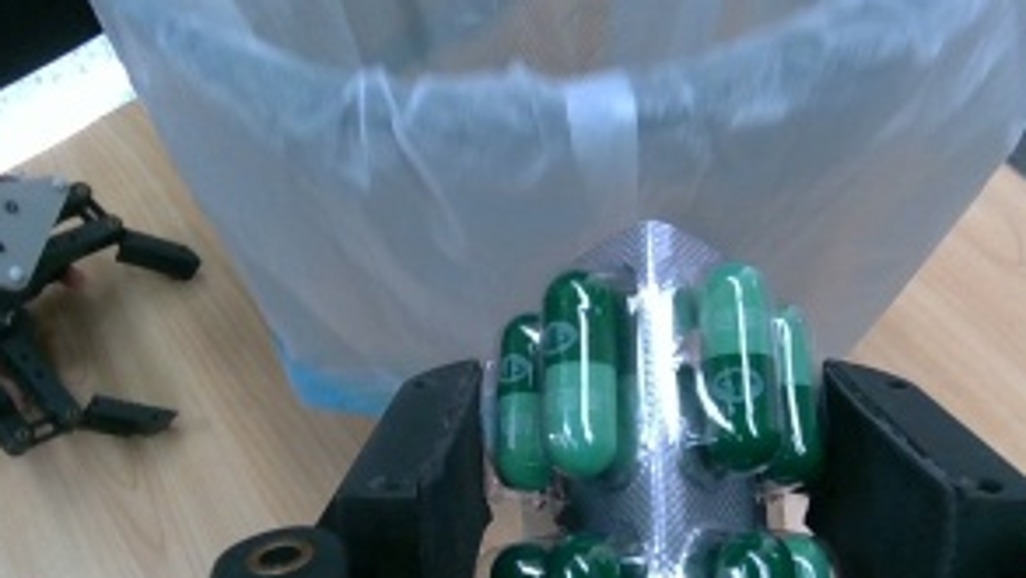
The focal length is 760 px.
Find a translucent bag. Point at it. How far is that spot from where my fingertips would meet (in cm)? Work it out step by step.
Where the fingertips would meet: at (643, 422), depth: about 11.2 cm
Translucent bag: at (544, 152), depth: about 12.8 cm
Forward = object depth - fingertip depth = 12.8 - 11.2 = 1.6 cm
Right of the fingertips: about -1.5 cm
Down from the fingertips: about -4.4 cm
Straight-line distance = sqrt(forward^2 + right^2 + down^2) = sqrt(1.6^2 + (-1.5)^2 + (-4.4)^2) = 4.9 cm
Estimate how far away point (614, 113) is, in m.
0.126
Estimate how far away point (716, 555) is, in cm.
8.0
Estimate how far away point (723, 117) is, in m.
0.126
